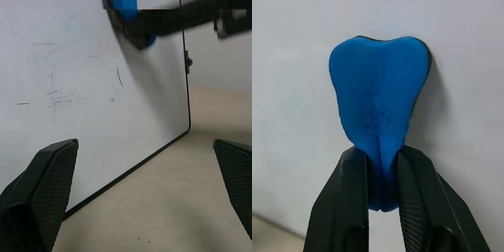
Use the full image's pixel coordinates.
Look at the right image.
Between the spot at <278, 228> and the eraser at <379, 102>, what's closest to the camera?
the eraser at <379, 102>
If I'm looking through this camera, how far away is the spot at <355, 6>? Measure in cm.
8.7 centimetres
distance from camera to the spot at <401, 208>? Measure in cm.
8.6 centimetres
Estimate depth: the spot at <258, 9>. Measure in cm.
9.7 centimetres
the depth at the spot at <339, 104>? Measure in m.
0.090 metres
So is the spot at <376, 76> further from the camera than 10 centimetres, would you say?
nope
